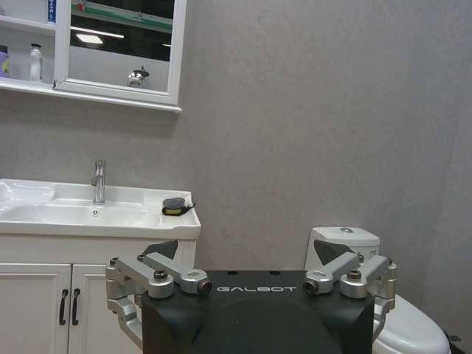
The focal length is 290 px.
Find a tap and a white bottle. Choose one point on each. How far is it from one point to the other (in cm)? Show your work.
Tap: pixel (97, 181), depth ≈ 115.4 cm
White bottle: pixel (37, 57), depth ≈ 110.4 cm
Difference in the image plane ≈ 52.5 cm
Depth difference = 115.4 − 110.4 = 5.0 cm
Distance = √(difference in the image plane² + depth difference²) = √(52.5² + 5.0²) = 52.7 cm
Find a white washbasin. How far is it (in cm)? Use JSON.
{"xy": [35, 206], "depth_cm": 112.6}
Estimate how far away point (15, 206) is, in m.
1.081
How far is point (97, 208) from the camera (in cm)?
120.0
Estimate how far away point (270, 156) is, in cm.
146.7
